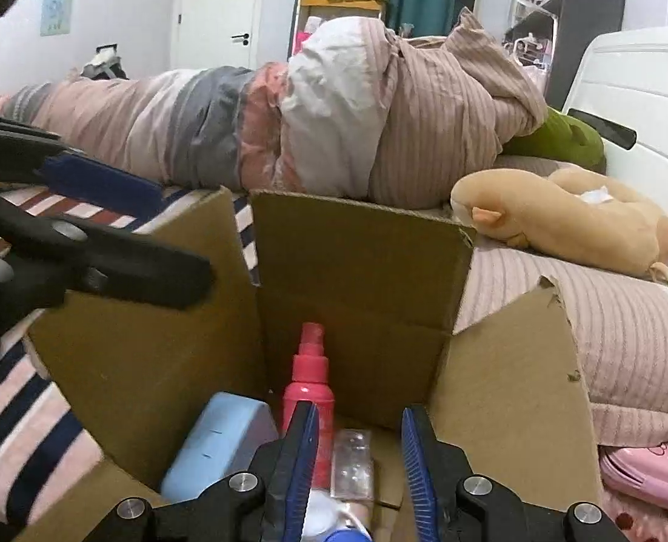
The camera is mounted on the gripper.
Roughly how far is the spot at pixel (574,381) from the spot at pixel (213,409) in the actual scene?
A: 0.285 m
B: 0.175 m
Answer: B
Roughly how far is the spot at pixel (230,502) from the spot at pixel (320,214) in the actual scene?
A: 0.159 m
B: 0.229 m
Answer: A
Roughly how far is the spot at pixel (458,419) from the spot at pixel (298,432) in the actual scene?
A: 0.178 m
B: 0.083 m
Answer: B
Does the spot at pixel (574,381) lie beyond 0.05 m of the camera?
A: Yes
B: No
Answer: A
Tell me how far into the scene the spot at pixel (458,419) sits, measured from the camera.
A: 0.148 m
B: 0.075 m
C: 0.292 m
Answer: A
